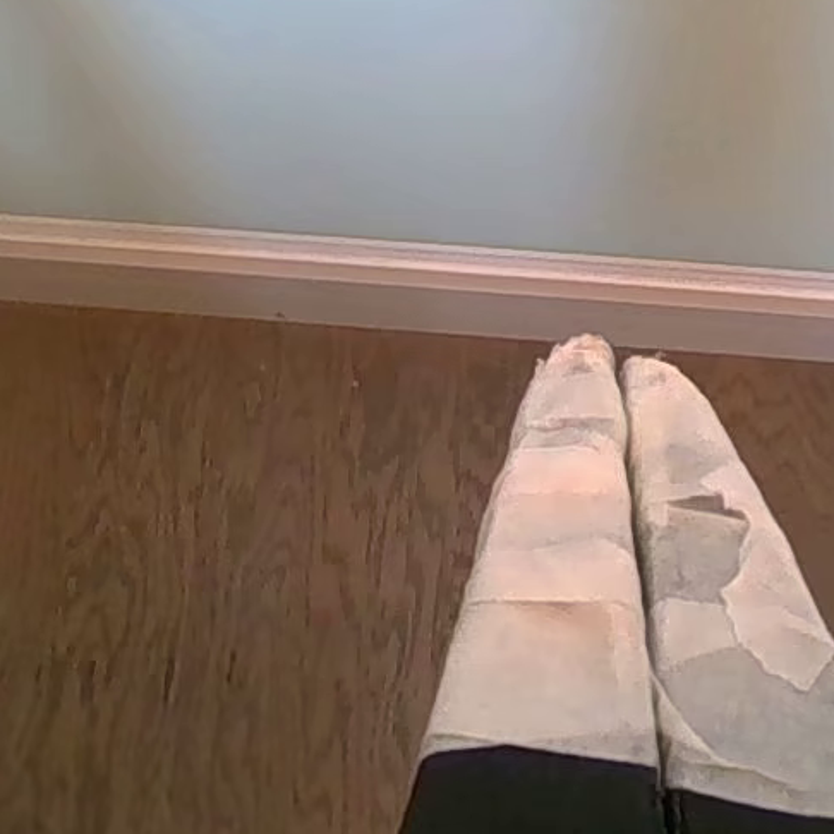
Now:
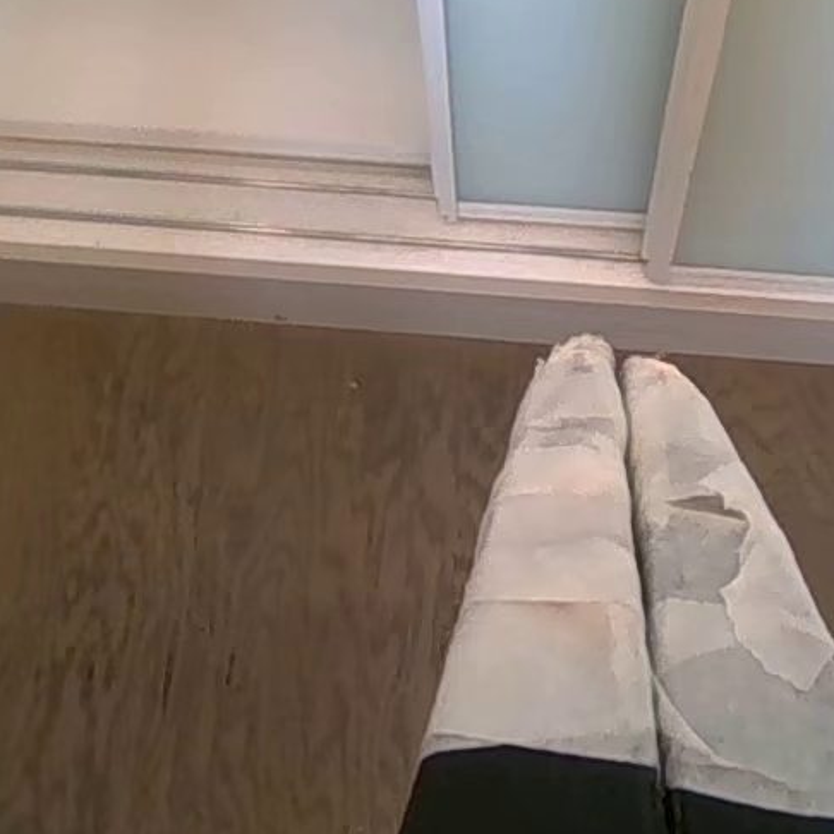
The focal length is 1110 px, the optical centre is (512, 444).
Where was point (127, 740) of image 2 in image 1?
[127, 738]
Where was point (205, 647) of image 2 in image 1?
[204, 646]
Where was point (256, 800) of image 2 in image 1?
[256, 799]
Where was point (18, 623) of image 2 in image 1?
[17, 622]
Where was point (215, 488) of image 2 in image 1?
[214, 486]
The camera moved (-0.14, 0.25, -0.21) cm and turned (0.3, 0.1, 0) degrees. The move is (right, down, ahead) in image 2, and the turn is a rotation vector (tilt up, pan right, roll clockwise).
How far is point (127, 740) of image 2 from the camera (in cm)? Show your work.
Match in image 1: (127, 738)
Lens distortion: small
Without the rotation = (127, 738) rotated by (-0.3, -0.1, 0) degrees = (124, 744)
Parallax in y = 744 - 740 = 4 px, too small to triangulate
Depth ≈ 69.1 cm
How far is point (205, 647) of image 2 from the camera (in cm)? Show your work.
Match in image 1: (204, 646)
Lens distortion: small
Without the rotation = (204, 646) rotated by (-0.3, -0.1, 0) degrees = (202, 652)
Parallax in y = 652 - 647 = 5 px, too small to triangulate
Depth ≈ 71.8 cm
